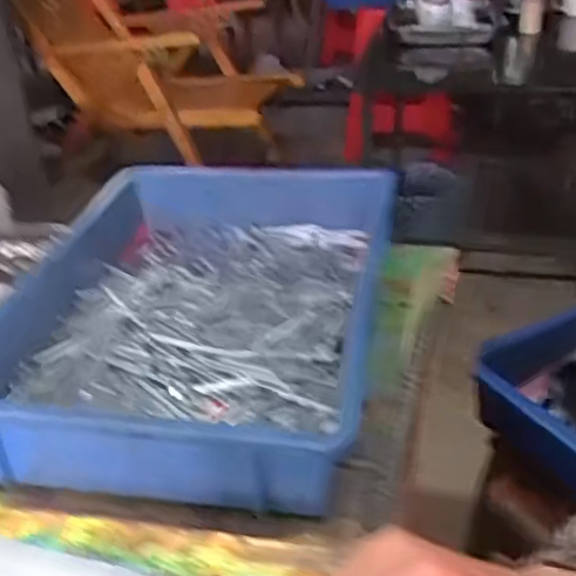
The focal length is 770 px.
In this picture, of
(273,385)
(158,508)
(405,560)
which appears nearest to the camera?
(405,560)

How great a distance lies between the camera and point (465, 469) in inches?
53.63

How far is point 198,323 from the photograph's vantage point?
2.185 ft

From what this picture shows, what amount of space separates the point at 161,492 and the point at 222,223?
41.8 cm

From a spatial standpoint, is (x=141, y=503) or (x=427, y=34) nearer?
(x=141, y=503)

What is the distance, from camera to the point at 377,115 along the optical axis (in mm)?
2909

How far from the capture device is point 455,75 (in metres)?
2.084

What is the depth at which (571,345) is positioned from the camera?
2.567 ft

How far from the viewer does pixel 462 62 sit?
6.646 feet

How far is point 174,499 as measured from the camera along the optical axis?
499mm

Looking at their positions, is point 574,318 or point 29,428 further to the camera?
point 574,318

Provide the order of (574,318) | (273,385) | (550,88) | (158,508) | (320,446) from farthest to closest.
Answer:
(550,88) → (574,318) → (273,385) → (158,508) → (320,446)

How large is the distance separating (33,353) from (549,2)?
177.9 cm

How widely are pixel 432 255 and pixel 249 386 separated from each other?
0.953 ft

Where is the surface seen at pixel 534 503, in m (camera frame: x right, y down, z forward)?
(0.235, 0.206, 0.728)

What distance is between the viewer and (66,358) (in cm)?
63.1

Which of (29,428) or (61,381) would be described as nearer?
(29,428)

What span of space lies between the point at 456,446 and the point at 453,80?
1118 millimetres

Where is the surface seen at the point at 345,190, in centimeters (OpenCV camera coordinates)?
(6.1, -10.3, 83.0)

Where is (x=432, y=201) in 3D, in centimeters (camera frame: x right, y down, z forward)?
(37.2, -22.3, 202.2)

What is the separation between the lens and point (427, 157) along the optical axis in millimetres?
2625

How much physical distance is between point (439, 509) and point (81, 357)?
2.615ft

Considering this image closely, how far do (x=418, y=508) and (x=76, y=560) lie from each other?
0.863 meters
